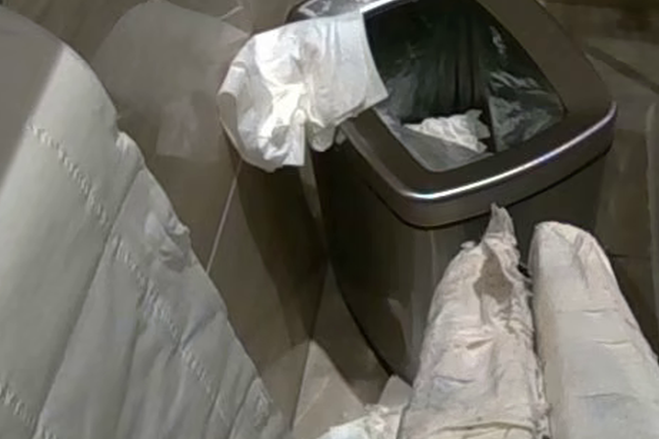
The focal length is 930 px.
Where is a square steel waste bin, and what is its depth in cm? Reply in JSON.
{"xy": [506, 178], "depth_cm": 60.5}
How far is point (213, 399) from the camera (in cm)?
31.0
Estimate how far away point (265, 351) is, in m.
0.740
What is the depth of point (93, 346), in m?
0.228
